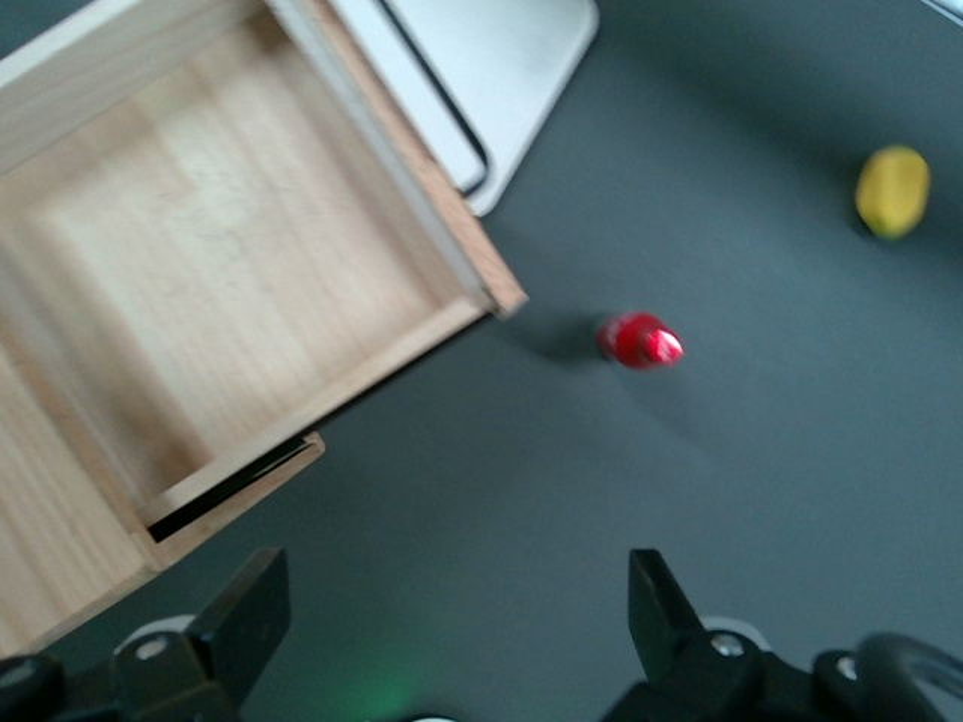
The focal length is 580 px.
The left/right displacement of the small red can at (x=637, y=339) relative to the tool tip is 12.9 centimeters right.
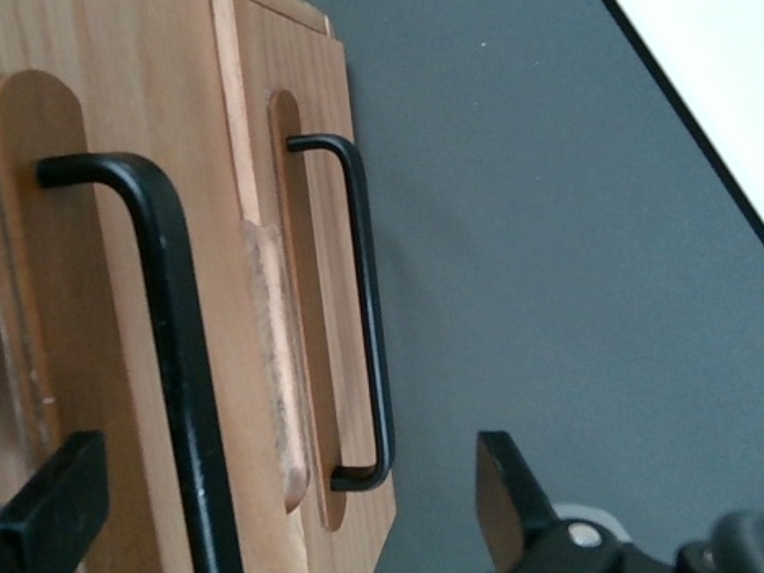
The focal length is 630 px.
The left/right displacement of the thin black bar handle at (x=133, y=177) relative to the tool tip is 3.4 centimeters left.
